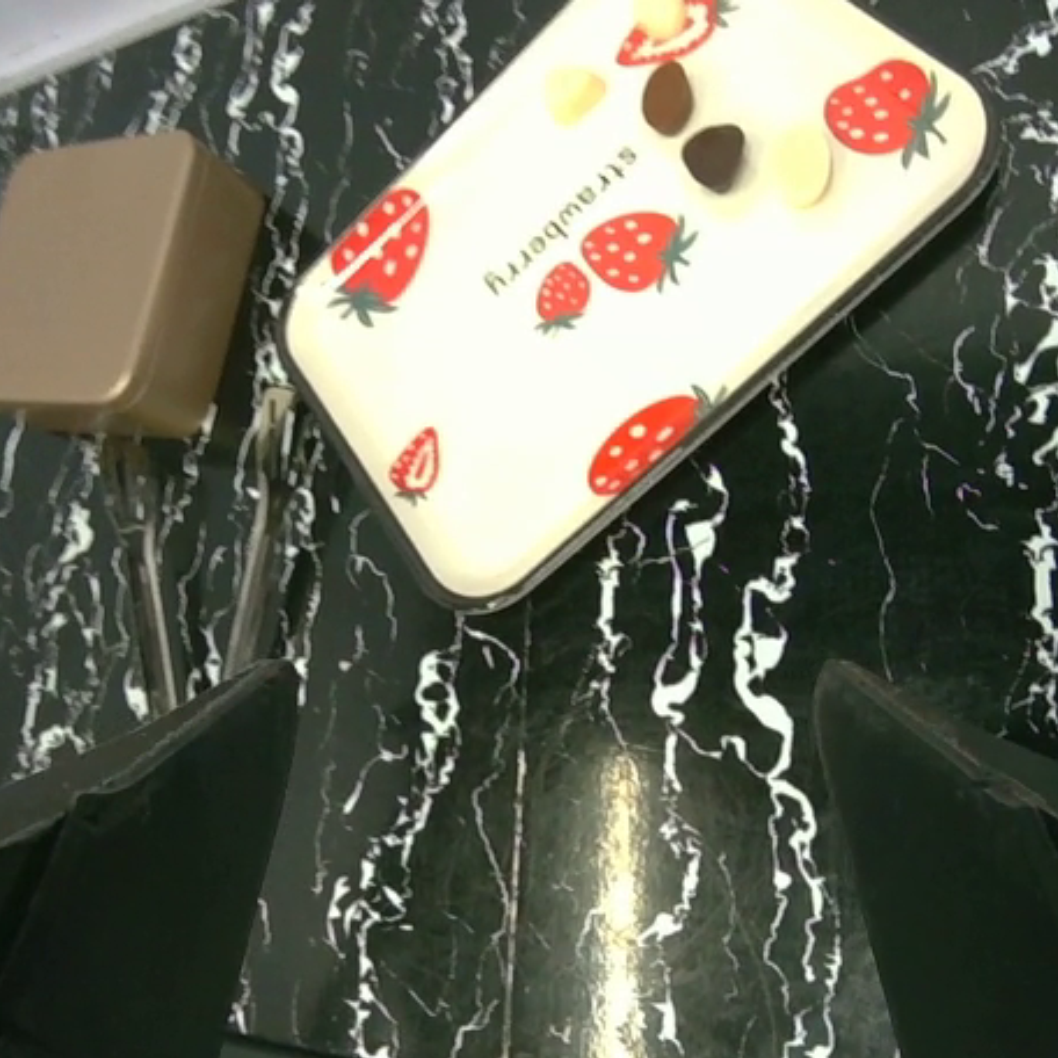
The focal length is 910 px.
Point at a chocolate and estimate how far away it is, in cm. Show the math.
Pixel: (718, 149)
Edges: (713, 126), (713, 191)
Span in the image = 191 - 126 = 65 px
True span ≈ 3.2 cm
Depth = focal length · true span / span in the image = 910 · 3.2 / 65 = 44.8 cm
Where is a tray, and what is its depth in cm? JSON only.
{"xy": [546, 314], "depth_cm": 49.3}
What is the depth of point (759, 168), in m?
0.455
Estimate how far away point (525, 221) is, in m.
0.513
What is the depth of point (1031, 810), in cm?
8.4
